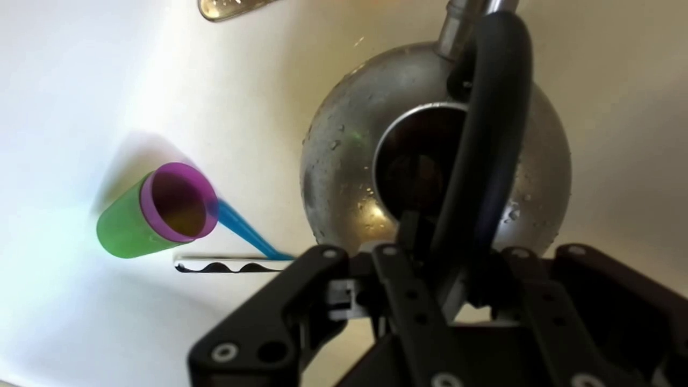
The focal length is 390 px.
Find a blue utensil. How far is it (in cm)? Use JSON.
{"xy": [244, 228], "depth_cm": 43.2}
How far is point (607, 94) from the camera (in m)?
0.332
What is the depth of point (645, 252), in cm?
38.8
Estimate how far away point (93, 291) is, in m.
0.414
